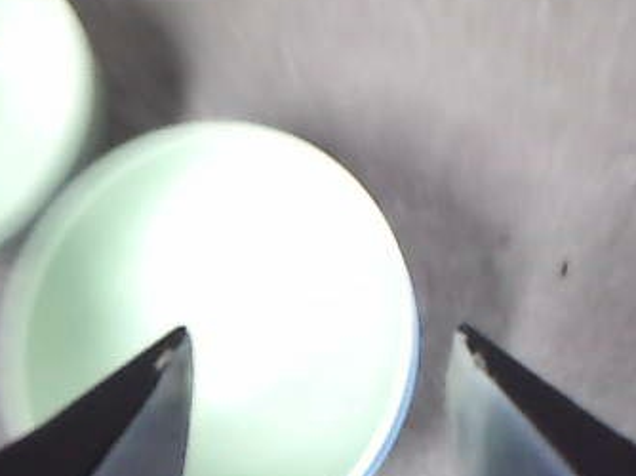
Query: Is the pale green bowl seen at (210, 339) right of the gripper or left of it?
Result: Left
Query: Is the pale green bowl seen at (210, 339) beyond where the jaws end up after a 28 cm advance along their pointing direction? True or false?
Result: False
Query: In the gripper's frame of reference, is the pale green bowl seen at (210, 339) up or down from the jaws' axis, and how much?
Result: 10.5 cm down
